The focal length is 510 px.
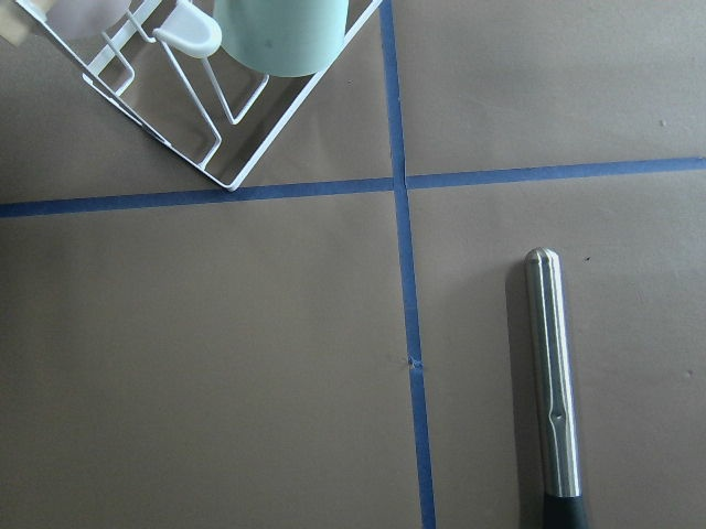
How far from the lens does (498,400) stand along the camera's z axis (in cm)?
37.6

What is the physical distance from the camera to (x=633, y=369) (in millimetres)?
382

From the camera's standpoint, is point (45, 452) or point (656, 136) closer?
point (45, 452)

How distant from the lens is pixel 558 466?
1.166 ft

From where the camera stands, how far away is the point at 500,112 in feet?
1.27

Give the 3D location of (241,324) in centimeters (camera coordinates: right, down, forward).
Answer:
(-8.1, 4.1, 36.9)

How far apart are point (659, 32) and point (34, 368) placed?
52.8 cm

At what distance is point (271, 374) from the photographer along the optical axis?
36.8cm

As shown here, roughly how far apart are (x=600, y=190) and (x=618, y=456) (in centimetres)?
19.9

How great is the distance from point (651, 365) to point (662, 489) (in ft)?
0.30

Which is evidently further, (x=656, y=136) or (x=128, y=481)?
(x=656, y=136)

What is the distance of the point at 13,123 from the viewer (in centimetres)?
36.6

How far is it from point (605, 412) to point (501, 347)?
0.09 meters

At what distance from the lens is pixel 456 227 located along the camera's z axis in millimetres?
380

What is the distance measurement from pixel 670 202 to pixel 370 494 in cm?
31.3

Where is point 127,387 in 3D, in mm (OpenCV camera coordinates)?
(-160, 85, 362)

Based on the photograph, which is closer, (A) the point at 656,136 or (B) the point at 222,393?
(B) the point at 222,393

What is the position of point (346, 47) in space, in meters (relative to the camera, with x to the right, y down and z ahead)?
(-0.005, -0.164, 0.383)

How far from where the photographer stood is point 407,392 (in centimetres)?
37.3

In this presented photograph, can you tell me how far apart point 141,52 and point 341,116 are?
5.96 inches

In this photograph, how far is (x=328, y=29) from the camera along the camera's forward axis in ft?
0.89
